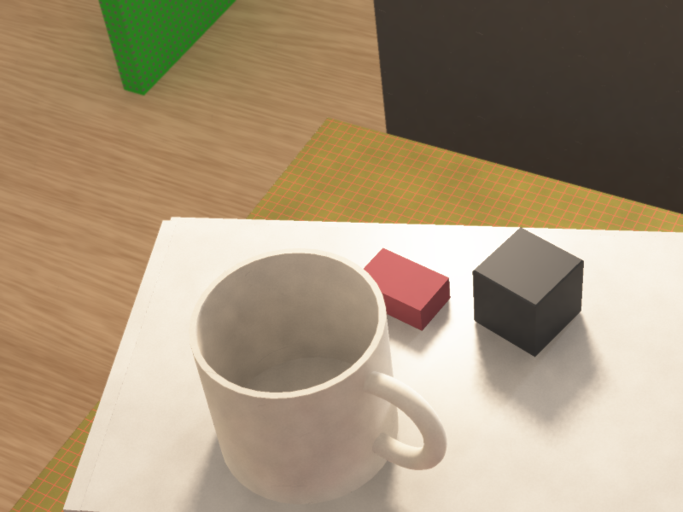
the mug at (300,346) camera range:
0.6 metres
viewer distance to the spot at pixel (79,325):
2.5 metres
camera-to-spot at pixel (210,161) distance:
2.8 metres
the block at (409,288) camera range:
0.6 metres
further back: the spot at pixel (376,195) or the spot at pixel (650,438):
The spot at pixel (376,195)
